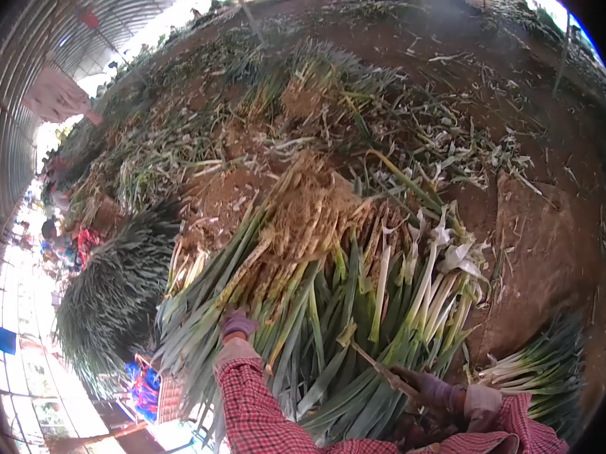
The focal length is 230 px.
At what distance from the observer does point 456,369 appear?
0.886m

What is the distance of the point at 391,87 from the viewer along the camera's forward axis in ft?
5.798

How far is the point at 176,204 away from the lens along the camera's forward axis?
6.750 ft

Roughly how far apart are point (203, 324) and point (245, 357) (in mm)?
400

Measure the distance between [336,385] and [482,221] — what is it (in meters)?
1.383

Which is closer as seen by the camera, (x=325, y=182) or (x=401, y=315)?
(x=401, y=315)

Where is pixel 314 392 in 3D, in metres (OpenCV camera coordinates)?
(0.042, 0.476, 0.548)

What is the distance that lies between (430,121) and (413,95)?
397 mm

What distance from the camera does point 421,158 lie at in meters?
1.411

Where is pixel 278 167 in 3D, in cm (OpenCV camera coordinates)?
(-18.9, -47.3, 178.7)

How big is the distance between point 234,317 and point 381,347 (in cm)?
43.7

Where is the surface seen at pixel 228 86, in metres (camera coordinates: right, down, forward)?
(-0.980, -1.922, 2.620)

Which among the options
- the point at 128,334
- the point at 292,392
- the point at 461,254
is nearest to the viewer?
the point at 292,392

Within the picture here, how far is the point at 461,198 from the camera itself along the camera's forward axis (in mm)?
1278

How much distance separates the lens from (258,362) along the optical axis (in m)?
0.406

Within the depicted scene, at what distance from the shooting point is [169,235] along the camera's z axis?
1.865m

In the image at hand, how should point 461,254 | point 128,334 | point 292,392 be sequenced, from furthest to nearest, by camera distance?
point 128,334 > point 461,254 > point 292,392

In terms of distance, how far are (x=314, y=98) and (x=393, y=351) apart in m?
1.887

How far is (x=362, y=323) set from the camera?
0.656 m

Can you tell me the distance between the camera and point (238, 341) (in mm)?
427

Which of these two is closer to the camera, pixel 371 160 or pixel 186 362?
pixel 186 362

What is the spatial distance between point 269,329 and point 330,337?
184mm

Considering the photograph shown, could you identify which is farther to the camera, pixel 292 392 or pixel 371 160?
pixel 371 160
